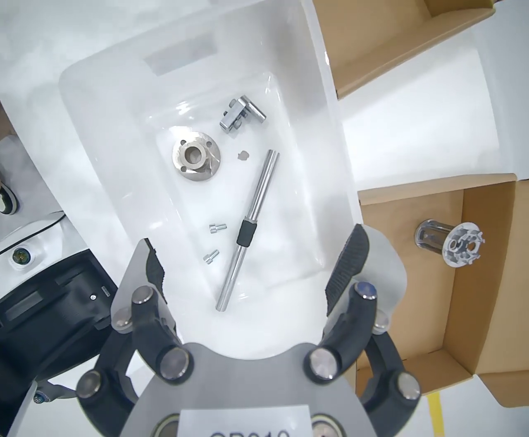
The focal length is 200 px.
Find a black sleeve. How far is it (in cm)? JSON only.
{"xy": [248, 229], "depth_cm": 26.0}
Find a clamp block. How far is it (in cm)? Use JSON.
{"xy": [239, 116], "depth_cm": 23.3}
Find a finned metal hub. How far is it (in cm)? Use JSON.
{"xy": [452, 243], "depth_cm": 23.6}
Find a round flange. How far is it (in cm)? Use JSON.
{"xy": [196, 158], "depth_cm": 23.6}
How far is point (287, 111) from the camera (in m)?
0.23
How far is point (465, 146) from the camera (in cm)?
26.5
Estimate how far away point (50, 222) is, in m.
0.52
